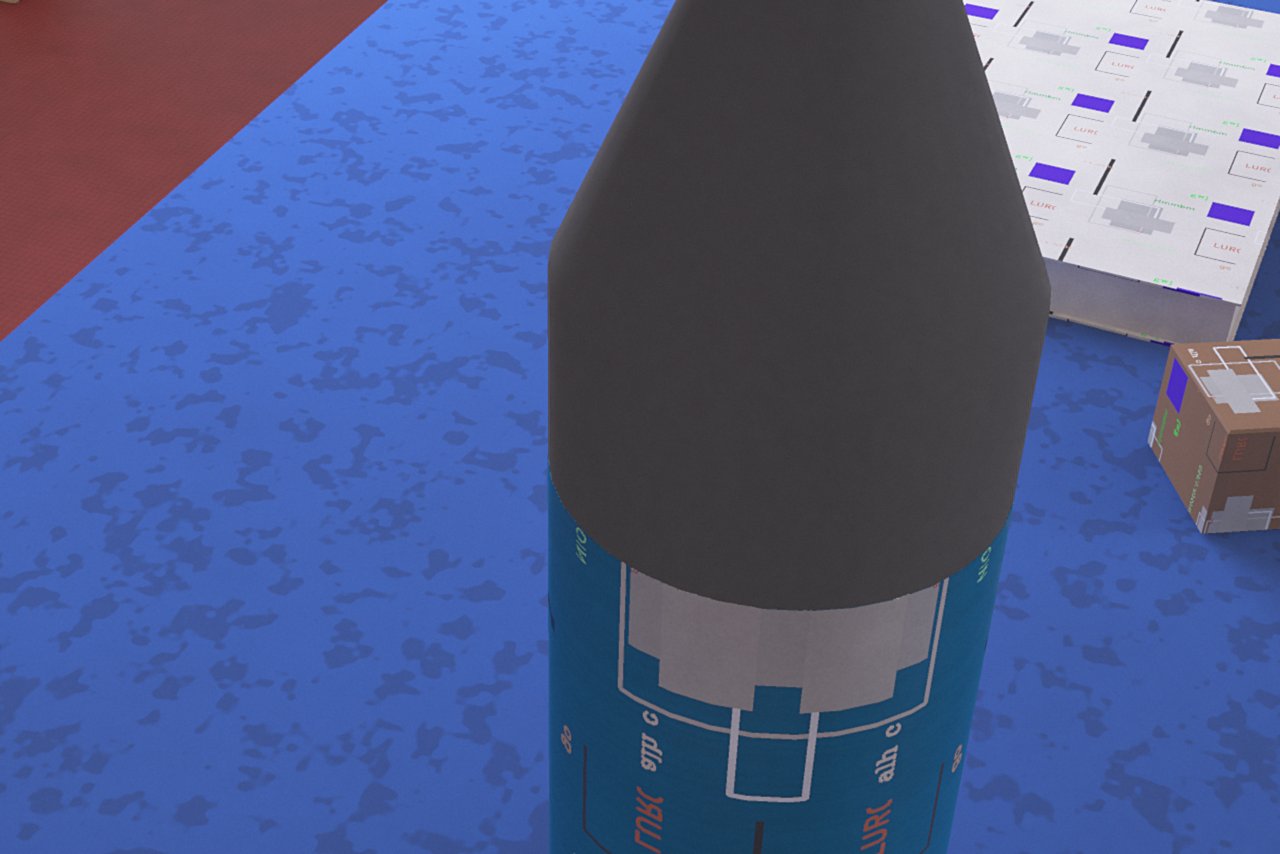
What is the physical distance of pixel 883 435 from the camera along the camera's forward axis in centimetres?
24.9

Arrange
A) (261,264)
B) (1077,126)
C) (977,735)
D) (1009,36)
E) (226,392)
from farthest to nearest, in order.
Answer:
(1009,36), (1077,126), (261,264), (226,392), (977,735)

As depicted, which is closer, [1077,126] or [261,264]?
[261,264]

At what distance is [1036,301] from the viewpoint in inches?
10.33

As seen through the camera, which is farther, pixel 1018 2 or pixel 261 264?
pixel 1018 2

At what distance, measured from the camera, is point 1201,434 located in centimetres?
51.6

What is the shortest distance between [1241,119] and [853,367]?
49.5cm

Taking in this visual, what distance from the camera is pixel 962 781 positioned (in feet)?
1.45

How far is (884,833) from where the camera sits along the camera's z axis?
0.30m

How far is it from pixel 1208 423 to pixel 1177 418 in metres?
0.02

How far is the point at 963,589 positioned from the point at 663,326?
6.7cm

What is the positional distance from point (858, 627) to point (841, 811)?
41 mm

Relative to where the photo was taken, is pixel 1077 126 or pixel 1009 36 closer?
pixel 1077 126

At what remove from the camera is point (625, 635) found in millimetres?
282

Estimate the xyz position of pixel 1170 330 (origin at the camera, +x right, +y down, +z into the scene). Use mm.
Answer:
(174, -32, 597)

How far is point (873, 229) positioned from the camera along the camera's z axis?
0.789 ft

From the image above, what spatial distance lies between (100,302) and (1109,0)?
43.8 centimetres

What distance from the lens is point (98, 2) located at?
7.735ft

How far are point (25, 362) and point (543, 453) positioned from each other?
0.17 metres

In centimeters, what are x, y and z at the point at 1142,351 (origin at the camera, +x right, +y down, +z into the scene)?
(16.5, -2.5, 59.6)

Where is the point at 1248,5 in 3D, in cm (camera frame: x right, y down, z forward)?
(27.7, -19.2, 82.8)

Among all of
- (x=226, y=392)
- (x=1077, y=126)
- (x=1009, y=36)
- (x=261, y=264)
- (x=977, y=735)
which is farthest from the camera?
(x=1009, y=36)

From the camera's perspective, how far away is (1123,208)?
628 mm
